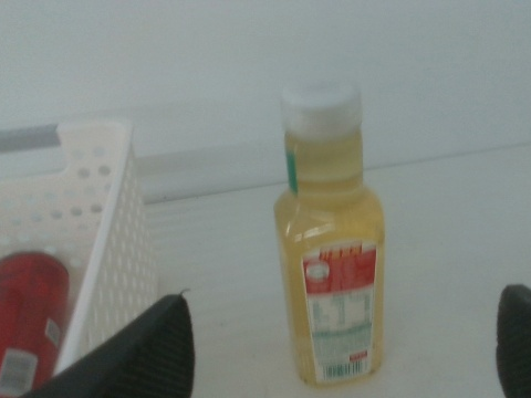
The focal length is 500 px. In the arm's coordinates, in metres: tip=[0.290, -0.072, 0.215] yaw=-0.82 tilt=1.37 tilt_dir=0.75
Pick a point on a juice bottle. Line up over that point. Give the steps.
Juice bottle: at (328, 265)
Spot straight below the gripper: below the picture
Offset right in the picture ≈ -0.005 m
Offset up in the picture ≈ 0.124 m
Picture right, in the arm's axes = (cos(yaw), sin(yaw)) = (cos(-0.82), sin(-0.82)) = (0.682, -0.731)
Picture up, in the arm's axes = (-sin(yaw), cos(yaw)) = (0.731, 0.682)
Move = offset right × picture right + offset up × picture up = -0.005 × (0.682, -0.731) + 0.124 × (0.731, 0.682) = (0.087, 0.088) m
New position = tip + move = (0.290, -0.072) + (0.087, 0.088) = (0.377, 0.016) m
Length of the move = √(0.087² + 0.088²) = 0.124 m
Lined up before moving (within 0.02 m)? 0.124 ≥ 0.02, so no
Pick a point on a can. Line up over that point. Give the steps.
Can: at (19, 321)
Spot straight below the gripper: below the picture
Offset right in the picture ≈ -0.203 m
Offset up in the picture ≈ 0.147 m
Picture right, in the arm's axes = (cos(yaw), sin(yaw)) = (cos(-0.82), sin(-0.82)) = (0.682, -0.731)
Picture up, in the arm's axes = (-sin(yaw), cos(yaw)) = (0.731, 0.682)
Move = offset right × picture right + offset up × picture up = -0.203 × (0.682, -0.731) + 0.147 × (0.731, 0.682) = (-0.031, 0.249) m
New position = tip + move = (0.290, -0.072) + (-0.031, 0.249) = (0.259, 0.177) m
Length of the move = √((-0.031)² + 0.249²) = 0.251 m
Lined up before moving (within 0.02 m)? 0.251 ≥ 0.02, so no
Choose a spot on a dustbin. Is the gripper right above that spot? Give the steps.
Dustbin: at (118, 243)
Spot straight below the gripper: below the picture
Offset right in the picture ≈ -0.121 m
Offset up in the picture ≈ 0.142 m
Picture right, in the arm's axes = (cos(yaw), sin(yaw)) = (cos(-0.82), sin(-0.82)) = (0.682, -0.731)
Picture up, in the arm's axes = (-sin(yaw), cos(yaw)) = (0.731, 0.682)
Move = offset right × picture right + offset up × picture up = -0.121 × (0.682, -0.731) + 0.142 × (0.731, 0.682) = (0.021, 0.185) m
New position = tip + move = (0.290, -0.072) + (0.021, 0.185) = (0.311, 0.113) m
Length of the move = √(0.021² + 0.185²) = 0.186 m
Lined up (within 0.02 m)? 0.186 ≥ 0.02, so no
